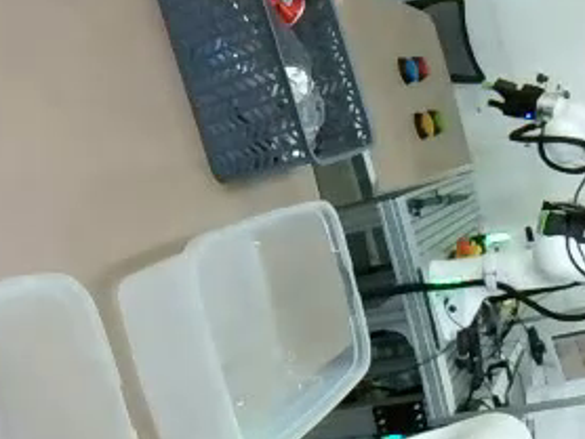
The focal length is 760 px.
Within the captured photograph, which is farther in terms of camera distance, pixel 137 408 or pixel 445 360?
pixel 445 360

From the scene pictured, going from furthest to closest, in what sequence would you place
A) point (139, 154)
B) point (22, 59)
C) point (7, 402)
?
point (139, 154)
point (22, 59)
point (7, 402)

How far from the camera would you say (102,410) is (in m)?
0.52

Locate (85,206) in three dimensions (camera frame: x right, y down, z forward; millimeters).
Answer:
(-182, -13, 657)

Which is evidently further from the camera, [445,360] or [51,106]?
[445,360]

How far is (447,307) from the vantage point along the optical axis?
81.86 inches

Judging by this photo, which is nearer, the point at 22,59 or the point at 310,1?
the point at 22,59

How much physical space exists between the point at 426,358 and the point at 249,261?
1.24 metres

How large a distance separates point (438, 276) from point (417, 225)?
0.17 meters

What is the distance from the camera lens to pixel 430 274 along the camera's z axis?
2100mm

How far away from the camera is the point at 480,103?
342.9 cm

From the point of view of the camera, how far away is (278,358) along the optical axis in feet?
2.94

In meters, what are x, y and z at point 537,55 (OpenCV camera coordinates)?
(1.121, -0.762, 3.329)

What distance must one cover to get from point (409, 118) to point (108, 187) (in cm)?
178.4

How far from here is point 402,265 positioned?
2.09 m

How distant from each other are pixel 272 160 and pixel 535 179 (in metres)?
2.77

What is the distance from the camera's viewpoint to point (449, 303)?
2.08 meters

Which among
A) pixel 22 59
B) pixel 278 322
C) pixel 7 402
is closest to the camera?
pixel 7 402

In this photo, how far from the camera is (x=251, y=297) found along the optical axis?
2.854 ft

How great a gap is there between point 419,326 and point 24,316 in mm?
1604

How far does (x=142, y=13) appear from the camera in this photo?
813 mm

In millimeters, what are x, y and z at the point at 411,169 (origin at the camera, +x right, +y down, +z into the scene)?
(355, -154, 2266)

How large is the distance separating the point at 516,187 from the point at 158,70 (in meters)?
2.82
